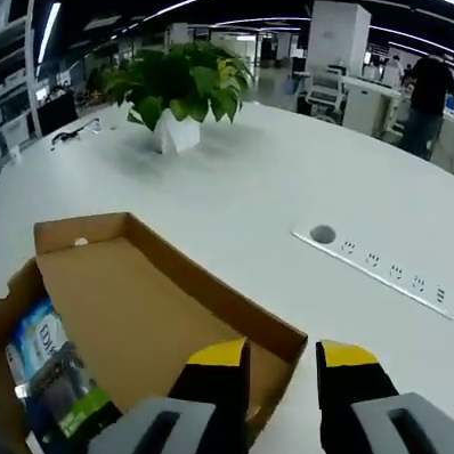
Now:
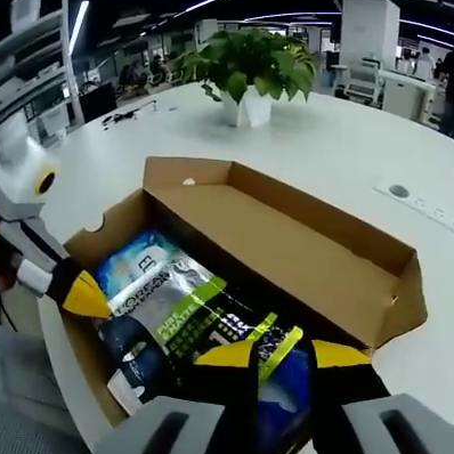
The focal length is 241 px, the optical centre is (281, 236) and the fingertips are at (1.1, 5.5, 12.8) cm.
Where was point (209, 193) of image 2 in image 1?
[99, 255]
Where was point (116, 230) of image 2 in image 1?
[22, 296]
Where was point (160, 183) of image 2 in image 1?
[50, 248]
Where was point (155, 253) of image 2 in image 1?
[51, 323]
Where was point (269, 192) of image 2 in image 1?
[155, 252]
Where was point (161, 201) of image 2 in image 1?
[43, 276]
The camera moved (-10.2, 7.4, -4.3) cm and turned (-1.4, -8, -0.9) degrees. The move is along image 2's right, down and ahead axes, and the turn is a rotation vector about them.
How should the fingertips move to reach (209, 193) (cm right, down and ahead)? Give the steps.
Match in image 1: (99, 255)
Lens distortion: too large to triangulate
Estimated depth: about 31.0 cm
Right of the camera: about -9.7 cm
Down from the camera: about -5.8 cm
From the fingertips = (right, down, depth) - fingertips = (-9.7, -5.8, 31.0) - (1.1, 5.5, 12.8) = (-10.8, -11.3, 18.2) cm
If I closed now, would that point be between the fingertips? no
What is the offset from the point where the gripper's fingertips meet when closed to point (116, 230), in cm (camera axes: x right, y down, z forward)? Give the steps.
Match in image 1: (22, 296)
Lens distortion: too large to triangulate
Estimated depth: about 24.5 cm
Right of the camera: about -20.1 cm
Down from the camera: about -0.7 cm
From the fingertips = (right, down, depth) - fingertips = (-20.1, -0.7, 24.5) - (1.1, 5.5, 12.8) = (-21.2, -6.2, 11.7) cm
If I closed now, would that point be between the fingertips? no
